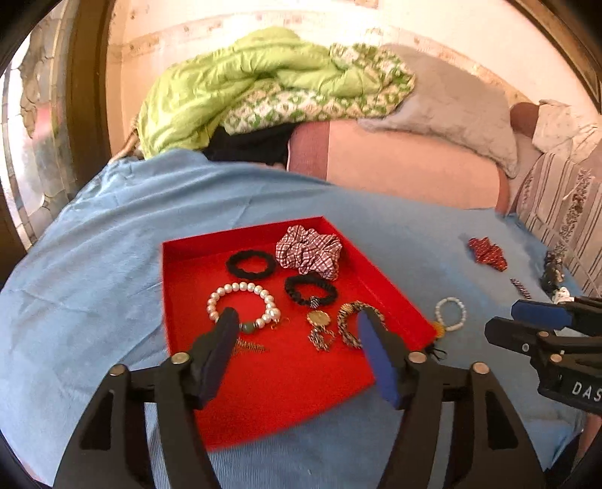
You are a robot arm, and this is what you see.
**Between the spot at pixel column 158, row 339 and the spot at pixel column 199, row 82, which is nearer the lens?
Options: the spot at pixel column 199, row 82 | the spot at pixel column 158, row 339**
the spot at pixel column 158, row 339

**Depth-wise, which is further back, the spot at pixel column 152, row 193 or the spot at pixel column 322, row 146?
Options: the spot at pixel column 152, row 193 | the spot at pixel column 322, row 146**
the spot at pixel column 322, row 146

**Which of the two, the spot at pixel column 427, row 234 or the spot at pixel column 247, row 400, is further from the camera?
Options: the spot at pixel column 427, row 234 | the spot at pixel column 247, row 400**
the spot at pixel column 427, row 234

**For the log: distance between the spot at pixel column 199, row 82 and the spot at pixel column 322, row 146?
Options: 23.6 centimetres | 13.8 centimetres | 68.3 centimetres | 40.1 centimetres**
40.1 centimetres

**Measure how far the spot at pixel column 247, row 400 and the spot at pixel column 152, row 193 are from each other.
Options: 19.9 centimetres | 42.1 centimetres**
42.1 centimetres

